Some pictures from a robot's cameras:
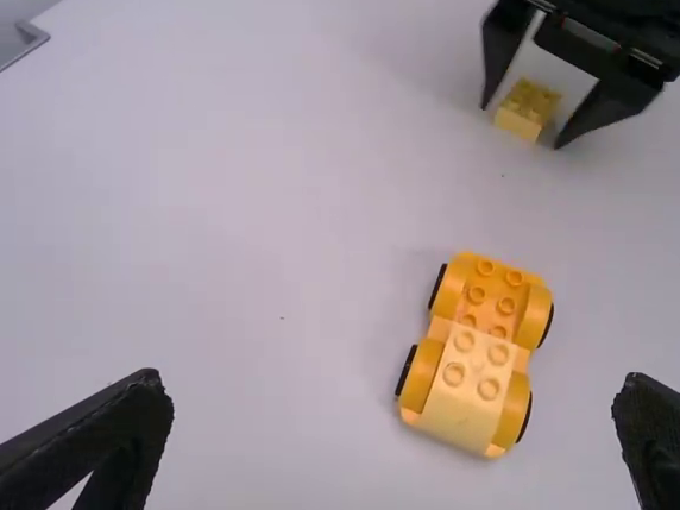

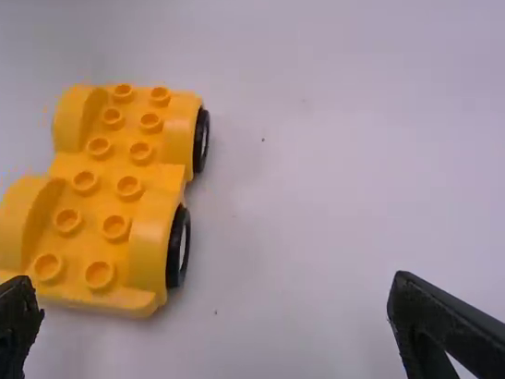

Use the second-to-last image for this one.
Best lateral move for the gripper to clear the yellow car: left.
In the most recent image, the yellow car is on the left.
